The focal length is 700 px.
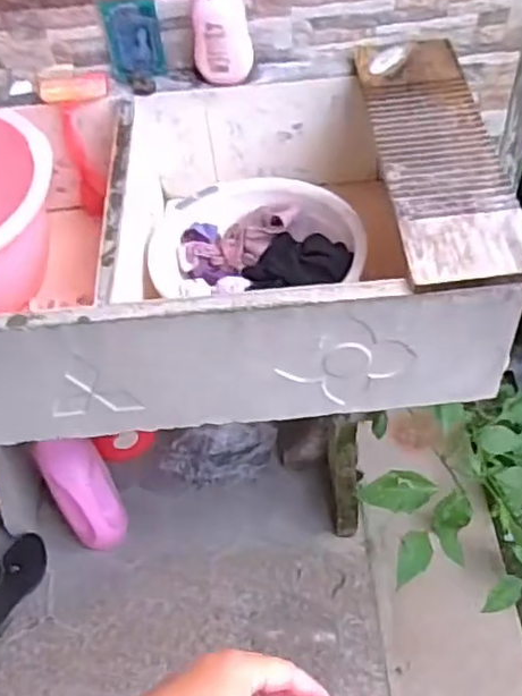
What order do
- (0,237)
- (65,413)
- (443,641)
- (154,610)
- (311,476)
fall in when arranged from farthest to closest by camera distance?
(311,476)
(154,610)
(443,641)
(0,237)
(65,413)

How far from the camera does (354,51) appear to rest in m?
1.279

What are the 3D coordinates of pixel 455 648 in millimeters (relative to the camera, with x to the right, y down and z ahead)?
(380, 588, 1284)

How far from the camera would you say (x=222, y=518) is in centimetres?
158.7

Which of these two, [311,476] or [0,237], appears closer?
[0,237]

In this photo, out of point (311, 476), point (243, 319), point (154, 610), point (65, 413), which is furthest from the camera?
point (311, 476)

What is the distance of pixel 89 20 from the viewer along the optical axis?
4.073 feet

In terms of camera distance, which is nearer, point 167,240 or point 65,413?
point 65,413

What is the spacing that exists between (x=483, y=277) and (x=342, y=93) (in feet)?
1.719

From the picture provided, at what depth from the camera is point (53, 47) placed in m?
1.281

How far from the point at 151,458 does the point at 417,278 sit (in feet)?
3.291

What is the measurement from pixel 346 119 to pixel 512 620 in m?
0.995

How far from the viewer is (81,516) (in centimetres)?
147.6

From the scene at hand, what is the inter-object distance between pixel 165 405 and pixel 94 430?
0.118m

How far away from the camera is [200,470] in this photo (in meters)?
1.681

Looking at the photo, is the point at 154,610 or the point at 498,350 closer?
the point at 498,350

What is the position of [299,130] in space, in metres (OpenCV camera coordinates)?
(0.070, -0.374, 1.293)

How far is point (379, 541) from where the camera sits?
1494 mm

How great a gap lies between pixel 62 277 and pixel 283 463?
677mm

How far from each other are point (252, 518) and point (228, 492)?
9.6cm

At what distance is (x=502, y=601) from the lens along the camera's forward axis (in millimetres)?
1065

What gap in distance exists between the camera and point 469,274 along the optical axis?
0.871 meters

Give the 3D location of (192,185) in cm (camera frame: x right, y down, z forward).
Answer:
(-12.5, -29.6, 137.1)
